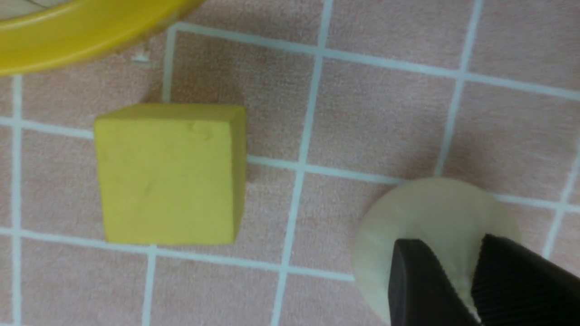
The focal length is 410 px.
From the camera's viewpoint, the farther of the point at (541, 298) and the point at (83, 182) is the point at (83, 182).
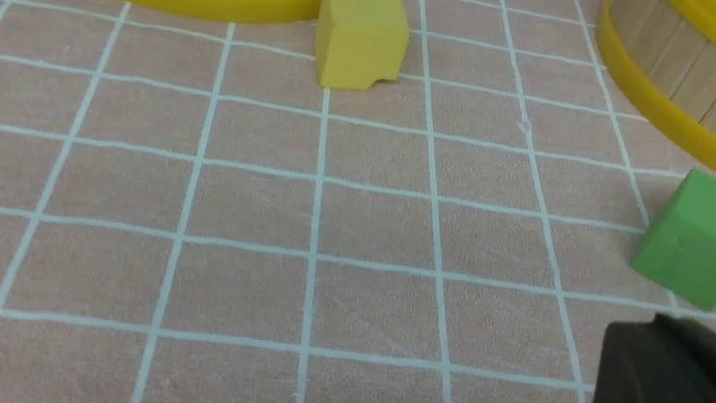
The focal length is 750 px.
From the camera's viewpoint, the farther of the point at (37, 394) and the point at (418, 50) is the point at (418, 50).
